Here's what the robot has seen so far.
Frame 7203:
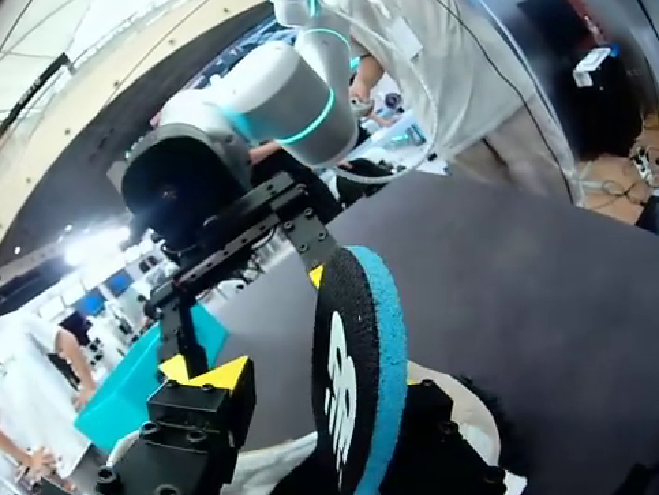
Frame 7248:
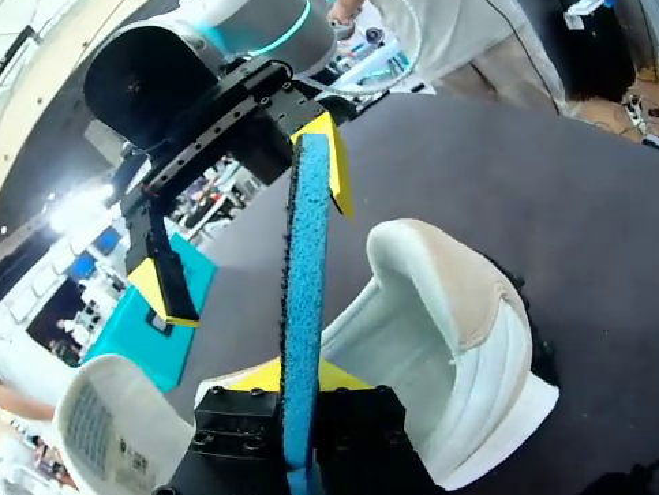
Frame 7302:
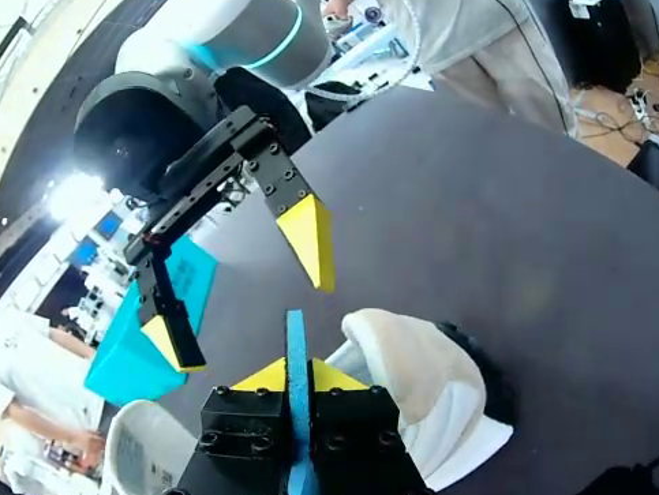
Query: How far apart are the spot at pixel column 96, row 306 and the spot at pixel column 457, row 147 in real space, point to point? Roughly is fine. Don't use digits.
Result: Six hundred twenty-two centimetres.
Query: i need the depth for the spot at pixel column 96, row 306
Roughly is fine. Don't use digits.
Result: Four hundred twenty-one centimetres.
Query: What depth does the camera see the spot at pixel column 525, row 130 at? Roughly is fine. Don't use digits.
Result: Twenty-seven centimetres.
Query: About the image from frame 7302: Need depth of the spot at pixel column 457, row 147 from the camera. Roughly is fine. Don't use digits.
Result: Thirty-four centimetres.
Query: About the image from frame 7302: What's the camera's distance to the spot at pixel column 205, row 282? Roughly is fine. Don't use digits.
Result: Sixty-two centimetres.
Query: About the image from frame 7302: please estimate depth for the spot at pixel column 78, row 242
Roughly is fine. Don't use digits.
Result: Four hundred thirty-seven centimetres.
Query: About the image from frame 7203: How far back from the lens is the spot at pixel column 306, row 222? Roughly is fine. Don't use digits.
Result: Seventeen centimetres.
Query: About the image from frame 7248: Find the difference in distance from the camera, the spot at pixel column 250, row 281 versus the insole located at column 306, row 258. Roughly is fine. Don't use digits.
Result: Forty-two centimetres.
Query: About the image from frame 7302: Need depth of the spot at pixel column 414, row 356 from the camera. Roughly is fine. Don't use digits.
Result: Ten centimetres.
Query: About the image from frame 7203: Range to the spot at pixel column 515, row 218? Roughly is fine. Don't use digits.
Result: Thirty-one centimetres.
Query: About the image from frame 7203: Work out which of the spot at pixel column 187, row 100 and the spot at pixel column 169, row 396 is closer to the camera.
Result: The spot at pixel column 169, row 396.
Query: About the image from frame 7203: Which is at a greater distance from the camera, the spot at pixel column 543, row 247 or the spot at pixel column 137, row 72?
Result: The spot at pixel column 137, row 72.
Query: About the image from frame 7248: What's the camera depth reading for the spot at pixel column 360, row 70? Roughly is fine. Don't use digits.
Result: One hundred eighty centimetres.
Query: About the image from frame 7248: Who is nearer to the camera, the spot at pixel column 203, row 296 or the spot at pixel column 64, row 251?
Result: The spot at pixel column 203, row 296.
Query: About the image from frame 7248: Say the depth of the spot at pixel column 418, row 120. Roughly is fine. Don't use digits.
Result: Forty-seven centimetres.
